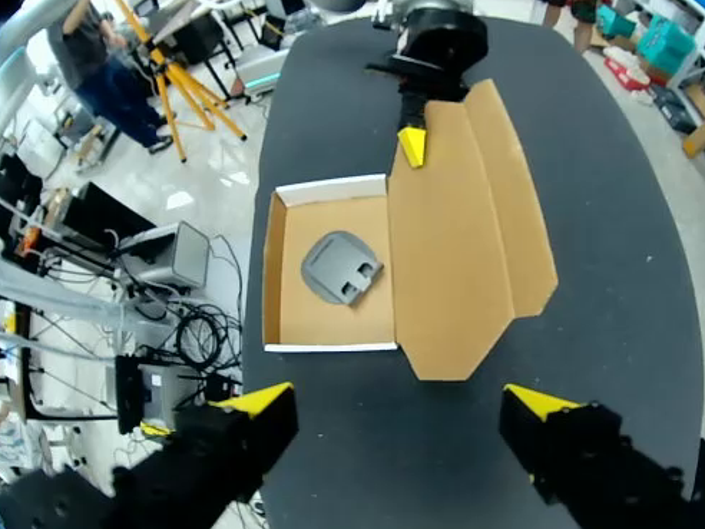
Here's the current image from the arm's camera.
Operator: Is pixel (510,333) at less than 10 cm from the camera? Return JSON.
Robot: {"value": false}
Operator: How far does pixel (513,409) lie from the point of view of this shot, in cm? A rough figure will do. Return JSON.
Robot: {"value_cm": 8}
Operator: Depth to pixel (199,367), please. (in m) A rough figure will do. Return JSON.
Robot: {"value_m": 1.05}
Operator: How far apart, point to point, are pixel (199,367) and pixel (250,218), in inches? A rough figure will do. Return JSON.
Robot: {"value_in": 28}
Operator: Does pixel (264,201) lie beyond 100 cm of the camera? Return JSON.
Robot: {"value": false}
